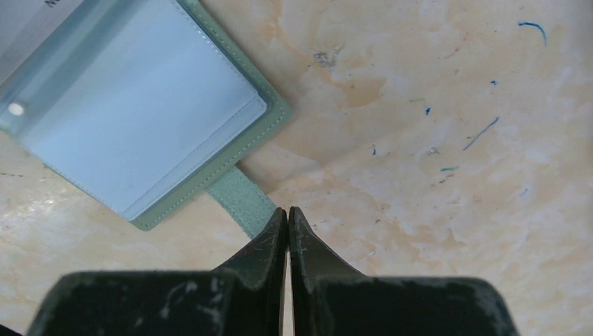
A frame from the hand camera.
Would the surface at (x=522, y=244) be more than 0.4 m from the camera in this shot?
No
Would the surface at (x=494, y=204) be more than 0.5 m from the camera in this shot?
No
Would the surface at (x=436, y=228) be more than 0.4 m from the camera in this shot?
No
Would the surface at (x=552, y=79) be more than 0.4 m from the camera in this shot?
No
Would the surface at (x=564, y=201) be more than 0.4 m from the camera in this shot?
No
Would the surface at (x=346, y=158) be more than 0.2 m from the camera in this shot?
No
